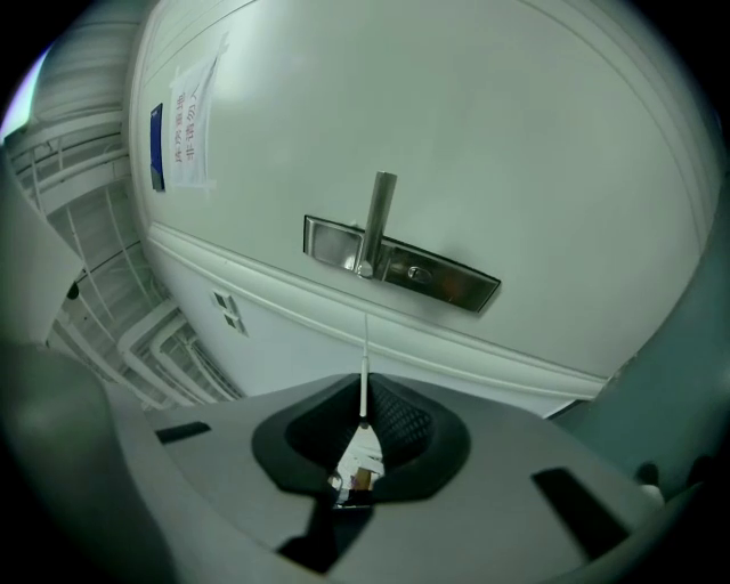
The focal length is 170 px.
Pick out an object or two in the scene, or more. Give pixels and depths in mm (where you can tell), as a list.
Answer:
- lock plate [451,280]: 252 mm
- thin key [365,371]

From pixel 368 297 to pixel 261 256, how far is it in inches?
9.80

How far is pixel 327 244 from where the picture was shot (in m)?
0.27

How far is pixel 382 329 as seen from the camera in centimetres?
34.5

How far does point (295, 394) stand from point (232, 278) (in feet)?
1.50

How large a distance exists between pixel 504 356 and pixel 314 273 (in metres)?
0.46

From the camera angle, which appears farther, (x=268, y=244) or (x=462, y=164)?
(x=268, y=244)

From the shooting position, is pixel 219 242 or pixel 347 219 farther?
pixel 219 242

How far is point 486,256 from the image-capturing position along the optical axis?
0.22 metres

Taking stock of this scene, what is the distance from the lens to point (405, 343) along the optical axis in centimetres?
34.6

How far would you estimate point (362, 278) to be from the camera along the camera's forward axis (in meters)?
0.30

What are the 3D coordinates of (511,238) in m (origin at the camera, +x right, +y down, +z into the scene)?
(0.207, -0.073, 0.198)

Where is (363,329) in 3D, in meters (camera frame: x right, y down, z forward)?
(-0.006, 0.081, 0.351)

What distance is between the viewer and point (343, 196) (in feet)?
0.77

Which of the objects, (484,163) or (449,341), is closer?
(484,163)

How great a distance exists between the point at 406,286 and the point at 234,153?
402 mm

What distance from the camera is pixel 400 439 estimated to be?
0.07 meters

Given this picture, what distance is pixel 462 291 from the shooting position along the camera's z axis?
0.26m
